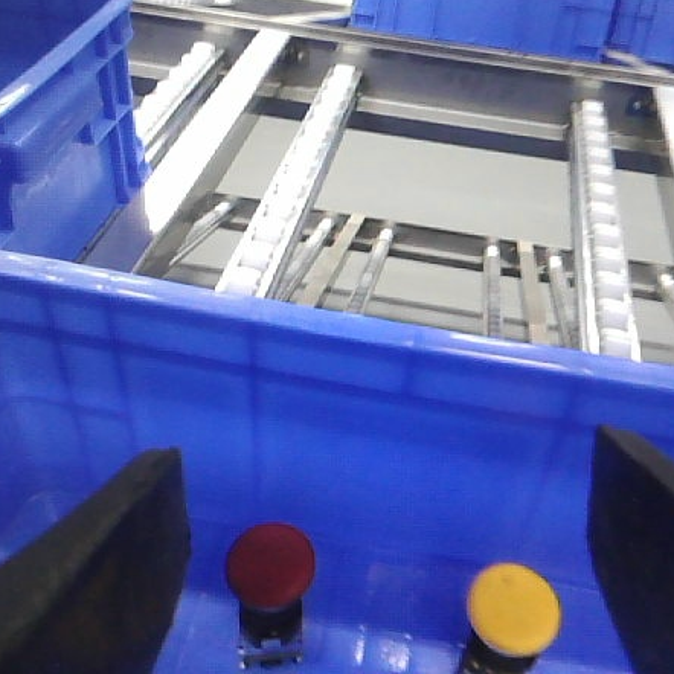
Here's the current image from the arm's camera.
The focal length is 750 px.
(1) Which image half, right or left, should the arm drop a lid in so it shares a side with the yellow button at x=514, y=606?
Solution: Right.
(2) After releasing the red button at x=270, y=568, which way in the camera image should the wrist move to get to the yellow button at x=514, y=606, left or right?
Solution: Right.
